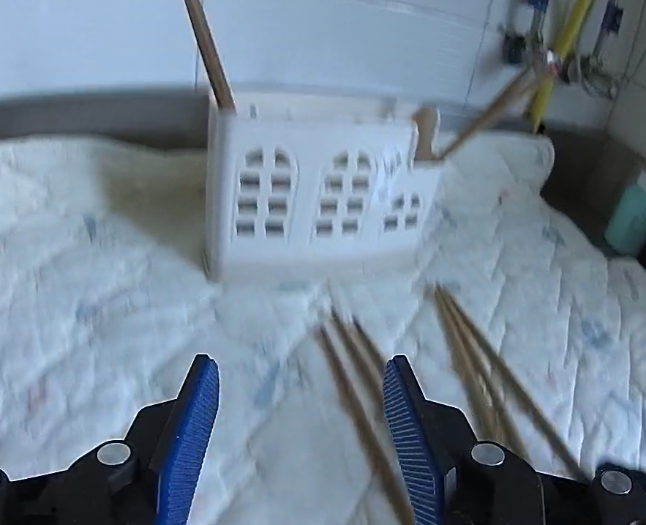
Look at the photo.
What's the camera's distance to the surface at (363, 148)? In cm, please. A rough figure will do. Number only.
32

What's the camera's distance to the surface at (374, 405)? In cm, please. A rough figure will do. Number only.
29

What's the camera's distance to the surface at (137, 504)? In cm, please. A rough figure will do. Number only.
7

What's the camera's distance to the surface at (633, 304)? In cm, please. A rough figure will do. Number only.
43

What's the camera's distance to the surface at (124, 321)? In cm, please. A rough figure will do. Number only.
30

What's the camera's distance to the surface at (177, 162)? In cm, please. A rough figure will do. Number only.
41

